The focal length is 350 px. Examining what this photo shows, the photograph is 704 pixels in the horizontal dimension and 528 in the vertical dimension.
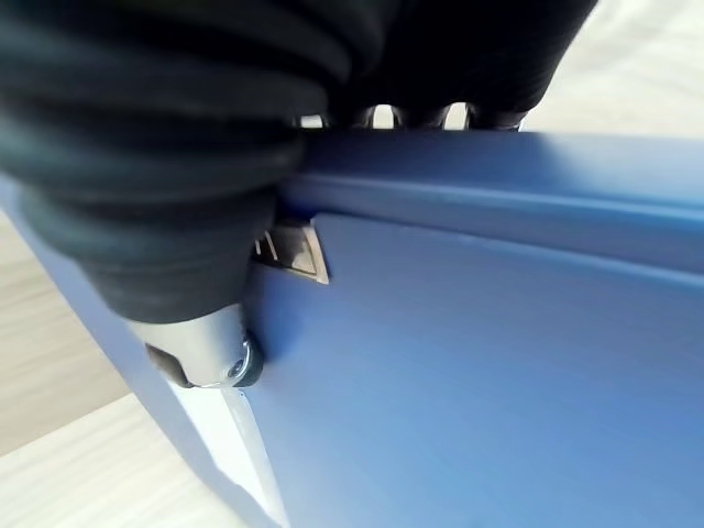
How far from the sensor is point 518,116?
9.1 centimetres

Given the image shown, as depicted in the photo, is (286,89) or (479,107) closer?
(286,89)

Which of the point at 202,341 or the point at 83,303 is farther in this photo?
the point at 83,303

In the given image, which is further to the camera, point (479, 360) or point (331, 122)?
point (331, 122)

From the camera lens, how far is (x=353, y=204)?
0.200 feet

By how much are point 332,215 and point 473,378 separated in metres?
0.04

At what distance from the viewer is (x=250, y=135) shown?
5.7 centimetres

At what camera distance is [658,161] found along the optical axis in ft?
0.15

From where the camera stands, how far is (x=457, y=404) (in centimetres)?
7.4

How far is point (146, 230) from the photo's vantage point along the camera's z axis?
0.06 meters

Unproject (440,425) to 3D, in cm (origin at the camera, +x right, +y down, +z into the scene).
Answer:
(2.5, 3.4, 8.2)

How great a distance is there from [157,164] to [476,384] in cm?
6.7

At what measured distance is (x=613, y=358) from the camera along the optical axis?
0.162 feet

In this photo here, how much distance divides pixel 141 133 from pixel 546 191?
5.6cm

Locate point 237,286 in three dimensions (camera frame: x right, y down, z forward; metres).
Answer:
(-0.022, 0.001, 0.077)

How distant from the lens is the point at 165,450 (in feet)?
0.86

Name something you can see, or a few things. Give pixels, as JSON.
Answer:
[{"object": "blue folder", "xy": [473, 364]}]

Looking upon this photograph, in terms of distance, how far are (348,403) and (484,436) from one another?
37 millimetres
